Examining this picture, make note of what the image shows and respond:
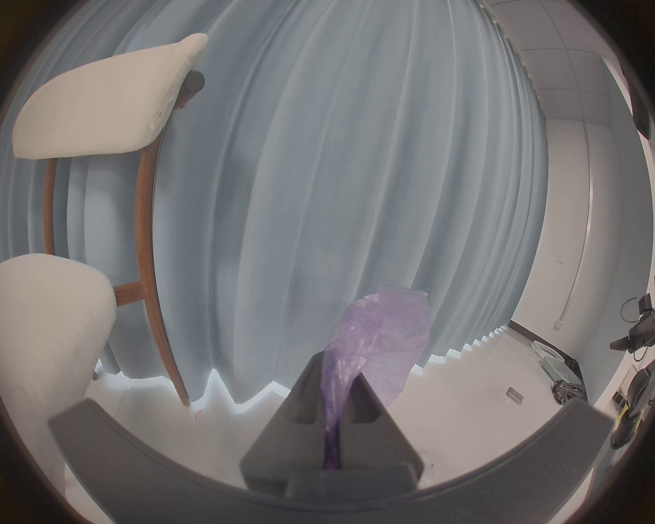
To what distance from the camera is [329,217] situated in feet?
1.168

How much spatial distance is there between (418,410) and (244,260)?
0.778 metres

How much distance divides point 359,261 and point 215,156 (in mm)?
360

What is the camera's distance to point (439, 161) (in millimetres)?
352

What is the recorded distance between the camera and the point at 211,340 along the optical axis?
42.2 centimetres

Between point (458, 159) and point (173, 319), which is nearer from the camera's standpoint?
point (173, 319)

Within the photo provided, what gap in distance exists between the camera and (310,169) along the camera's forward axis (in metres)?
0.338

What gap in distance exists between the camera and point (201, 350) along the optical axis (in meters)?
0.382

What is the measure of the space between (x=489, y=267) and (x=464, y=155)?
56.3 cm

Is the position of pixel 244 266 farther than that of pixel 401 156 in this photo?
No

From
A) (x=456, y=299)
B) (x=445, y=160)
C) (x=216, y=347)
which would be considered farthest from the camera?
(x=456, y=299)

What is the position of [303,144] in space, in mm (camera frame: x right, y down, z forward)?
(-45, -223, 293)

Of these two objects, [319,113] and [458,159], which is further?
[458,159]

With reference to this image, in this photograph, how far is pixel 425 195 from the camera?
0.385 meters

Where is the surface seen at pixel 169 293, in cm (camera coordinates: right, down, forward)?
(-29.0, 5.7, 25.4)

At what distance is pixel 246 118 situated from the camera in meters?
0.256

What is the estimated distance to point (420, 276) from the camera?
21.28 inches

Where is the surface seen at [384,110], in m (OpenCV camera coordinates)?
(0.113, -0.301, 0.270)

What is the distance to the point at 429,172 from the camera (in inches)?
14.52

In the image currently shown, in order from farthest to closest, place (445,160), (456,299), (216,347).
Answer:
(456,299), (216,347), (445,160)

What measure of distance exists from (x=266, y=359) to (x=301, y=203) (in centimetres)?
41.5

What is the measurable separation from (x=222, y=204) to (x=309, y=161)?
0.195 meters

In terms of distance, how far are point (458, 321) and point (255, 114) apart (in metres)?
1.106
